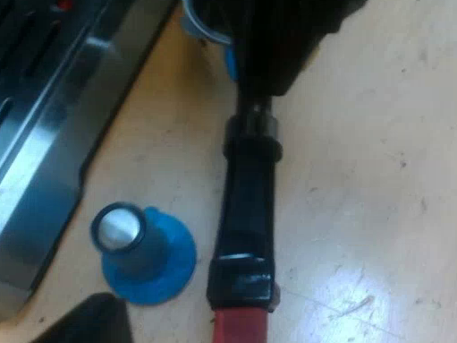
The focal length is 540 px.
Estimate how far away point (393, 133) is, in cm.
32.6
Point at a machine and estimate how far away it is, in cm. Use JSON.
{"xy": [40, 124], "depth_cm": 27.2}
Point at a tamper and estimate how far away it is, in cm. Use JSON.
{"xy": [143, 255], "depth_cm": 25.1}
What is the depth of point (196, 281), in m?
0.301
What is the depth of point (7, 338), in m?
0.293
